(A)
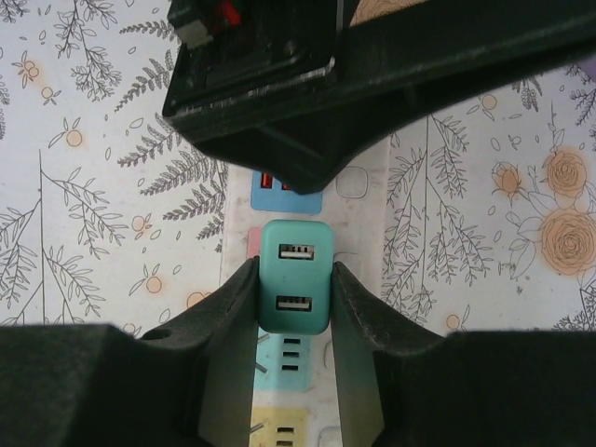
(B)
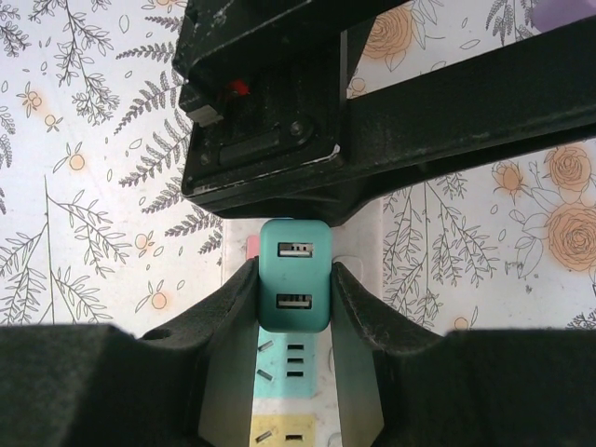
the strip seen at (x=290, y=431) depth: 17 cm
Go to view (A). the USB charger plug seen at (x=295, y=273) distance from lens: 13 cm
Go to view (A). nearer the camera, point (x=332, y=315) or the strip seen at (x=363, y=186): point (x=332, y=315)
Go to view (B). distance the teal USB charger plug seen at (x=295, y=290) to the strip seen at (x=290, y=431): 9 cm
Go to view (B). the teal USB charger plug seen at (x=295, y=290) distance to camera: 13 cm
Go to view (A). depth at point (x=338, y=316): 9 cm
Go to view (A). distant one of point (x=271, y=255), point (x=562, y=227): point (x=562, y=227)
